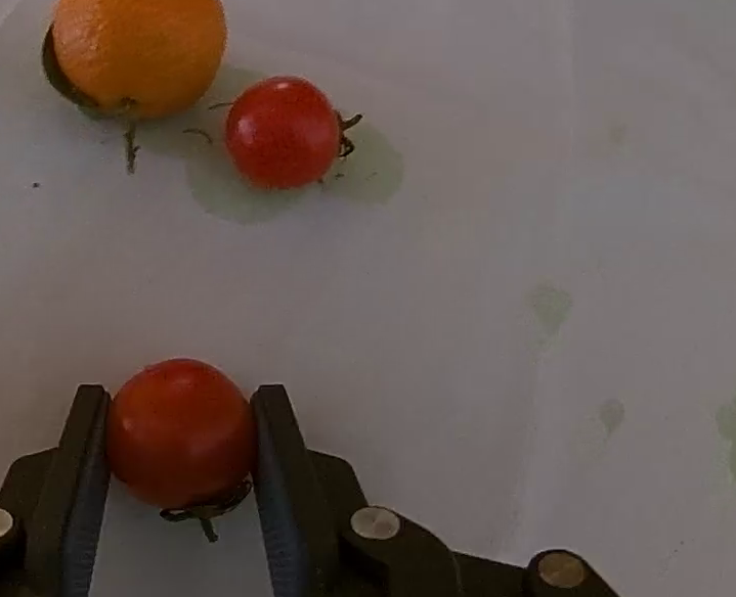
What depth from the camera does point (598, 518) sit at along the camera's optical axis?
0.135m

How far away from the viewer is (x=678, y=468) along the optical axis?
0.471 ft

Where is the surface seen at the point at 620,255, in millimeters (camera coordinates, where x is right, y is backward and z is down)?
(69, -161, -10)

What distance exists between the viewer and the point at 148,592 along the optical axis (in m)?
0.109

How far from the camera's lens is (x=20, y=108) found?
13.9cm

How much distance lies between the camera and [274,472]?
0.096 meters

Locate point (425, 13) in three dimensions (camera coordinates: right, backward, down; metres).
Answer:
(0.021, -0.177, -0.084)

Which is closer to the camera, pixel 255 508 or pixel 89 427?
pixel 89 427

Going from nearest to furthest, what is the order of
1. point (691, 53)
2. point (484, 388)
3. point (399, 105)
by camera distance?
point (484, 388)
point (399, 105)
point (691, 53)

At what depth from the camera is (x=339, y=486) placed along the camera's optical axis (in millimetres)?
96

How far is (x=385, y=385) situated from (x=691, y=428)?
0.282ft

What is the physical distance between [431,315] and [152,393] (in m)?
0.066

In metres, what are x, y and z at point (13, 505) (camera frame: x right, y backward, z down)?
(-0.049, -0.077, 0.032)

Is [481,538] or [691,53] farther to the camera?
[691,53]

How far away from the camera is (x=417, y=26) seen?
175 millimetres

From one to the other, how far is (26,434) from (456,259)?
0.342 feet

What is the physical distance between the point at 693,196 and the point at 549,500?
10.2 centimetres

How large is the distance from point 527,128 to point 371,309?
0.235ft

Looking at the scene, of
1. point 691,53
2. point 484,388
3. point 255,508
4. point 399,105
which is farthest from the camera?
point 691,53

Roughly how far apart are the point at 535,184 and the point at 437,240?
0.035 meters

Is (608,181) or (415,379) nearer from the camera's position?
(415,379)

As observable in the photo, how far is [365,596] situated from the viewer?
0.076 meters

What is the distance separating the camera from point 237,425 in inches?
4.25
